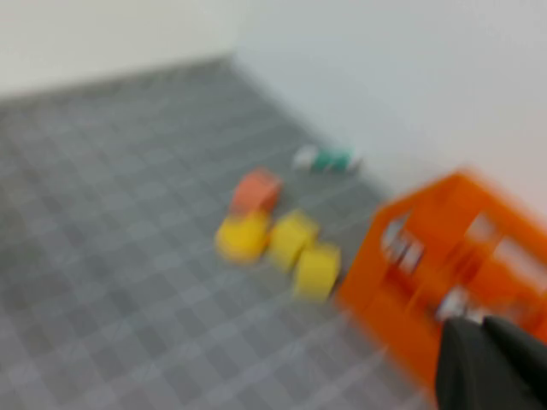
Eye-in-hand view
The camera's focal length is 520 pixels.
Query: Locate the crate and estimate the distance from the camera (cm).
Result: (427, 248), 56.8 cm
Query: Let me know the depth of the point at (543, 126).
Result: Maybe 49.2 cm.
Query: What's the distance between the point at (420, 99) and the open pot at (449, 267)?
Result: The camera can't see the open pot from here.
